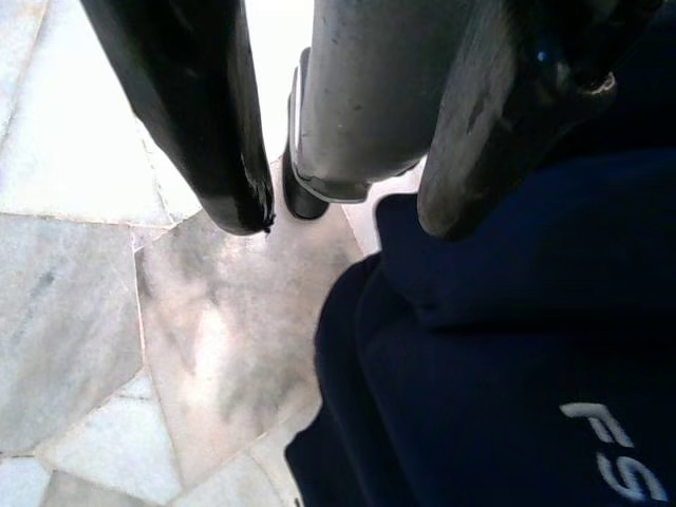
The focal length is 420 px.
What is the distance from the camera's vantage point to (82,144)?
1.851 ft

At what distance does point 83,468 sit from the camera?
56.9 centimetres

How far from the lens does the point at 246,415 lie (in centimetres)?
59.6

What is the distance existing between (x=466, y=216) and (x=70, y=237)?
61.4 cm

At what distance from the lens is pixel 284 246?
0.60m

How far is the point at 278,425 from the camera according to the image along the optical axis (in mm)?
602

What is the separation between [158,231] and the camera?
1.900ft

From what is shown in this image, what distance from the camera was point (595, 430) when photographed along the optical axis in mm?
129

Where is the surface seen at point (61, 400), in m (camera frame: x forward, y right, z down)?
(0.566, -0.378, 0.194)

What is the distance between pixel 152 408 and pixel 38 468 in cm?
16.7

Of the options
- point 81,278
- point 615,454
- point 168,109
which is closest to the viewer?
point 168,109

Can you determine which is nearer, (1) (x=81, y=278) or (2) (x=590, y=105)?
(2) (x=590, y=105)

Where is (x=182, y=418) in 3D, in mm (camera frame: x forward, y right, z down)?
(586, -220, 225)

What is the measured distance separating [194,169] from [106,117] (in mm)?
609

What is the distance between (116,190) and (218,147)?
58.7 cm

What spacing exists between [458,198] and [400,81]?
0.07 m

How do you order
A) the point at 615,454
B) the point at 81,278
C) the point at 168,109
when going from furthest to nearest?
the point at 81,278
the point at 615,454
the point at 168,109

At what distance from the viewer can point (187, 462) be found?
1.924ft

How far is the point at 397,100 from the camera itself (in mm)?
144

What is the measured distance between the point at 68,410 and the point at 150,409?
4.28 inches

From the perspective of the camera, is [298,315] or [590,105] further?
[298,315]

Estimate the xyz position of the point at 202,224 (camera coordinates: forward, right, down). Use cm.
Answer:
(58.7, -19.1, -4.9)

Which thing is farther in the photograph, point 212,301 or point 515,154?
point 212,301
